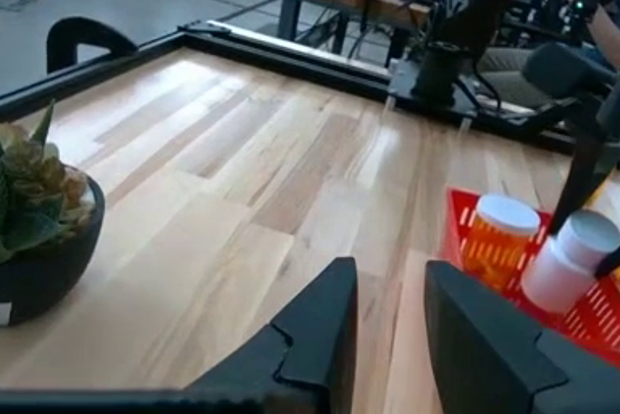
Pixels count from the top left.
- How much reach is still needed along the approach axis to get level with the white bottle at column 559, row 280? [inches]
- 7.9 inches
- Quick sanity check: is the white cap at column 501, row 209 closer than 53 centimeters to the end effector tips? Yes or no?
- yes
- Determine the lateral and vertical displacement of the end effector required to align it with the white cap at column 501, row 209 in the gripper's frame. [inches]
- 3.8 inches right, then 3.0 inches down
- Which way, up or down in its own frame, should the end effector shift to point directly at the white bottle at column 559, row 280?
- down
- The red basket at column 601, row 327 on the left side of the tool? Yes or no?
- no
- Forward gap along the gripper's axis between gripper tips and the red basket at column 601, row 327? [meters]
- 0.191 meters
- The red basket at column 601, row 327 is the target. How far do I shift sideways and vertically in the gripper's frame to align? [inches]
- 6.0 inches right, then 5.4 inches down
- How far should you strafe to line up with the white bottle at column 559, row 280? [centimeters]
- 12.4 centimeters right
